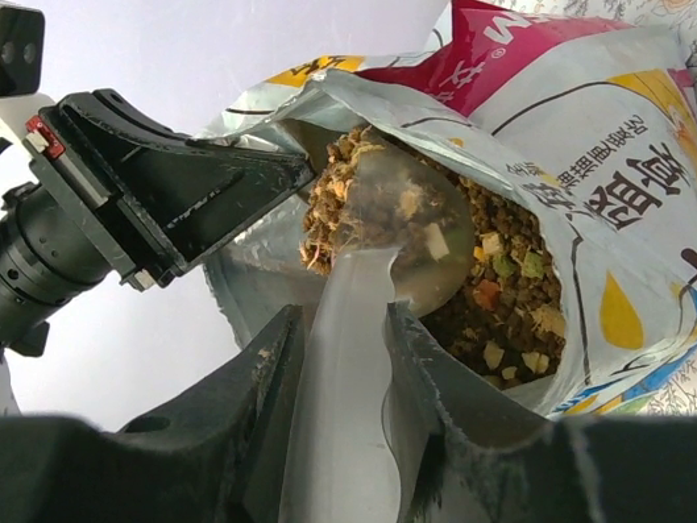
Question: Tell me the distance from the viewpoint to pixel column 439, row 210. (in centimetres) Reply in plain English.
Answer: Relative to the camera, pixel column 439, row 210 sits at a depth of 19.7 cm.

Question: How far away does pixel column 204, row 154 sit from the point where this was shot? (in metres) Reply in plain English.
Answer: From the viewpoint of this photo, pixel column 204, row 154 is 0.278 m away.

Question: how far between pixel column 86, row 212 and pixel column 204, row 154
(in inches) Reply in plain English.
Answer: Pixel column 86, row 212 and pixel column 204, row 154 sit about 2.4 in from each other.

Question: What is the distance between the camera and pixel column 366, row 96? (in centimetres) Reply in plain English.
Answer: The camera is separated from pixel column 366, row 96 by 20.6 cm.

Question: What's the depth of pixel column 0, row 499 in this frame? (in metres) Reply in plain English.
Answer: Looking through the camera, pixel column 0, row 499 is about 0.031 m away.

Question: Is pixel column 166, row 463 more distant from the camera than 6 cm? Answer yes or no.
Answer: no

